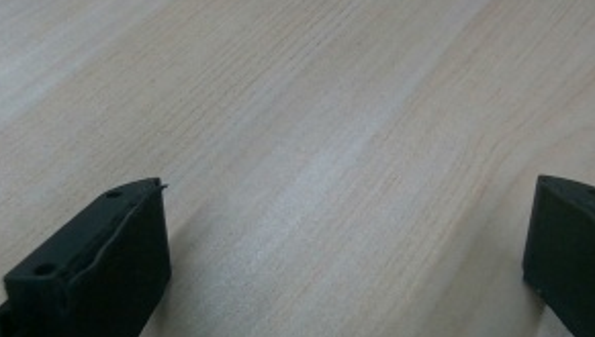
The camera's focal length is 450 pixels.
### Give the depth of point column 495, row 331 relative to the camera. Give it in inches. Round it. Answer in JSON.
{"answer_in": 4}

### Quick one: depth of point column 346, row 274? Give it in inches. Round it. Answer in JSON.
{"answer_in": 4}

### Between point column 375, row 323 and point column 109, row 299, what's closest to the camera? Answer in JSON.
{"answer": "point column 109, row 299"}

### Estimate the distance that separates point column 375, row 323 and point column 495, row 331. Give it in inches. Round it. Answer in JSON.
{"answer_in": 1}

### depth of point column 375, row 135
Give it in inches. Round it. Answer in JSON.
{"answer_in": 5}

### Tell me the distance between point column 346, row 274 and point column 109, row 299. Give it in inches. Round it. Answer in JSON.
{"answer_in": 2}

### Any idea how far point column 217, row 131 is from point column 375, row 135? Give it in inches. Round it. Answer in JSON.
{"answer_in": 2}

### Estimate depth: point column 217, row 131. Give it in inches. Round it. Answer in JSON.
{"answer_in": 5}

